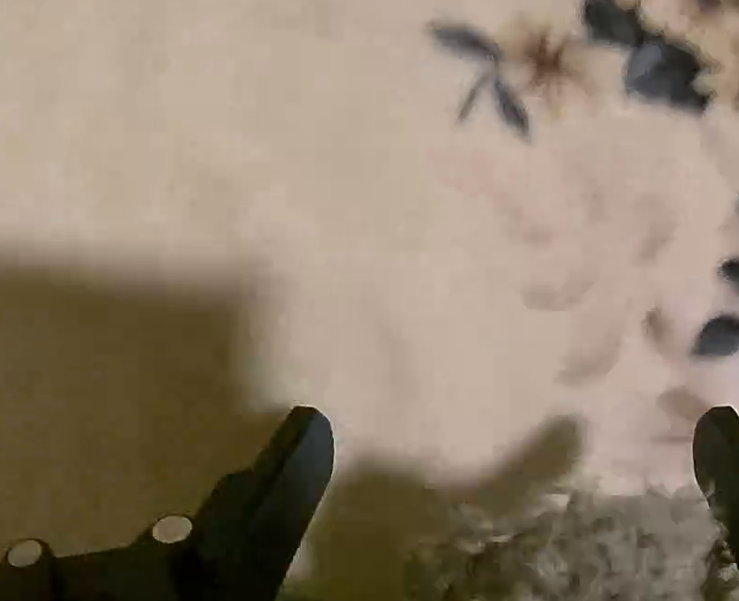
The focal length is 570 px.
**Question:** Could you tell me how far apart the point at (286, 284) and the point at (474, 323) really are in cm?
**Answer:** approx. 5.0 cm

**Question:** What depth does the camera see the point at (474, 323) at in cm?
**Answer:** approx. 14.6 cm

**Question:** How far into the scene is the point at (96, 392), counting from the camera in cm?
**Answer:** approx. 13.7 cm

